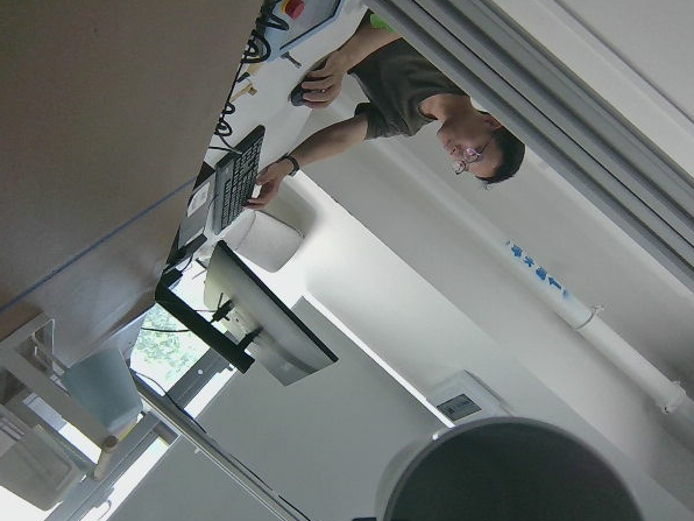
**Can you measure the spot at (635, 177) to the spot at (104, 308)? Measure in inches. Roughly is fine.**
29

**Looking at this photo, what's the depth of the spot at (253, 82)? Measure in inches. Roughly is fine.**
38

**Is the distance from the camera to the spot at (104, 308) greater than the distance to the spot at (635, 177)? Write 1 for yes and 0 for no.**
1

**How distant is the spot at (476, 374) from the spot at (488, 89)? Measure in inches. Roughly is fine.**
92

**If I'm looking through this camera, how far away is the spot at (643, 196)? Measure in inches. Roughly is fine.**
17

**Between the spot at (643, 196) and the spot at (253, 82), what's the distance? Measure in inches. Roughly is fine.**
28

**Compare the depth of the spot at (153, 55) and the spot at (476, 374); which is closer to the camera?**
spot at (153, 55)

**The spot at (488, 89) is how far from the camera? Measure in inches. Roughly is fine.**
18

